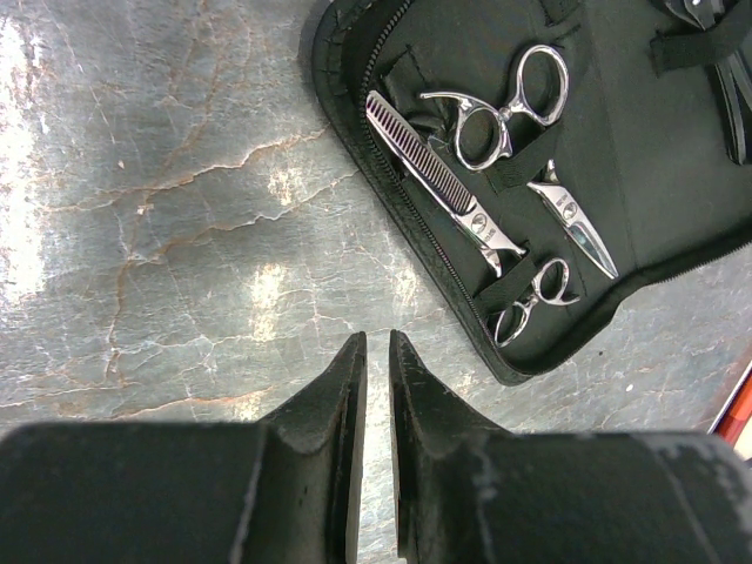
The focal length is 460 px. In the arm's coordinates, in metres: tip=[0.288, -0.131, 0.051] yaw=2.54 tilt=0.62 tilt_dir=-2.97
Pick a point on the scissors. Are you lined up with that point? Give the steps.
Scissors: pixel (478, 222)
Going straight down, the gripper lands at: (329, 286)
Gap right in the picture ≈ 0.064 m
Gap up in the picture ≈ 0.021 m
Picture right, in the arm's axes = (cos(yaw), sin(yaw)) = (cos(2.54), sin(2.54)) = (-0.824, 0.566)
Picture up, in the arm's axes = (-sin(yaw), cos(yaw)) = (-0.566, -0.824)
Move = gap right · picture right + gap up · picture up = 0.064 · (-0.824, 0.566) + 0.021 · (-0.566, -0.824) = (-0.065, 0.019) m
New position = tip + move = (0.288, -0.131) + (-0.065, 0.019) = (0.223, -0.112) m
Length of the move = √((-0.065)² + 0.019²) = 0.068 m
Lined up (within 0.02 m)? 0.068 ≥ 0.02, so no
